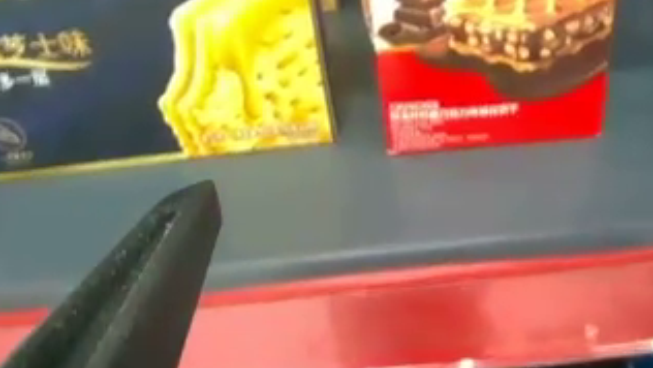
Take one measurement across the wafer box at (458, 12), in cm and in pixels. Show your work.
Physical size ≈ 9.5 cm
Opposite edges: (366, 12), (614, 12)
Size in pixels = 614 − 366 = 248 px
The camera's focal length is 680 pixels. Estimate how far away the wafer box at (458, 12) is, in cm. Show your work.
Depth = focal length × physical size ÷ size in pixels = 680 × 9.5 ÷ 248 = 26.0 cm
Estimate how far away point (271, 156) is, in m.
0.304
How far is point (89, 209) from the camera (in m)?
0.285
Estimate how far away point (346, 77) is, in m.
0.351
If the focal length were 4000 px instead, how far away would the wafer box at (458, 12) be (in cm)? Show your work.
Depth = focal length × physical size ÷ size in pixels = 4000 × 9.5 ÷ 248 = 153.2 cm
